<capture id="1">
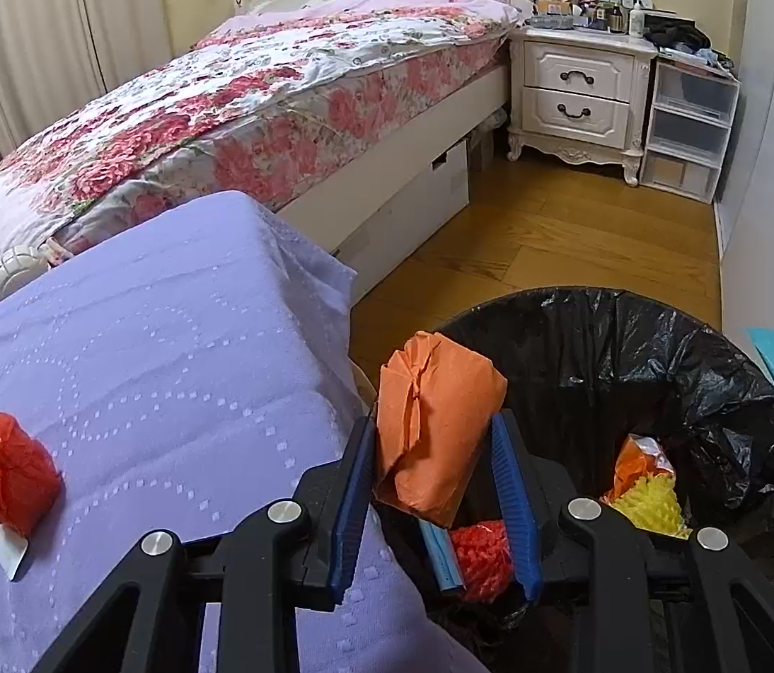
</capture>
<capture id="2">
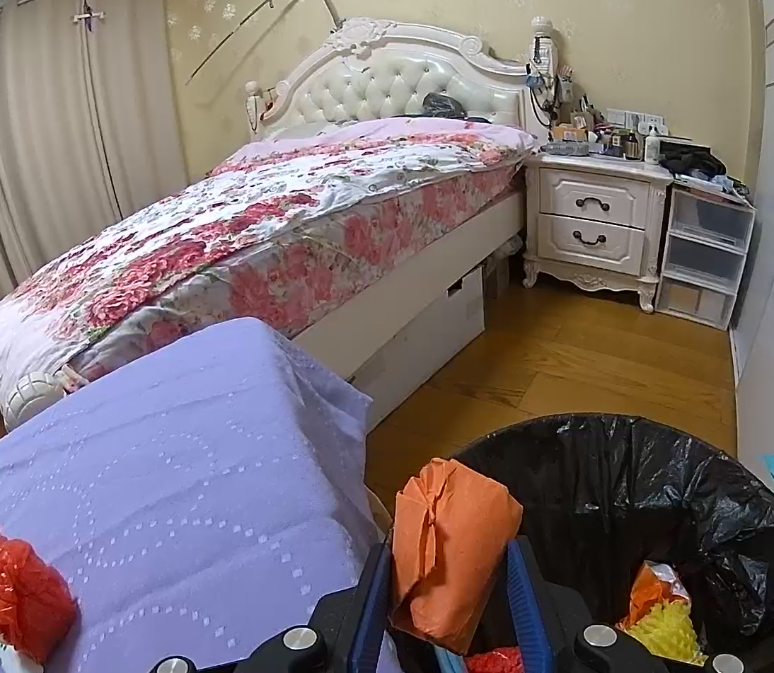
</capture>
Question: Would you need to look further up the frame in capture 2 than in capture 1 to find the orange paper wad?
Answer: no

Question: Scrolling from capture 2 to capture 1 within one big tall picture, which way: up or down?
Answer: down

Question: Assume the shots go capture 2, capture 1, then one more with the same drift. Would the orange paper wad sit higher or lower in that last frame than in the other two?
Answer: higher

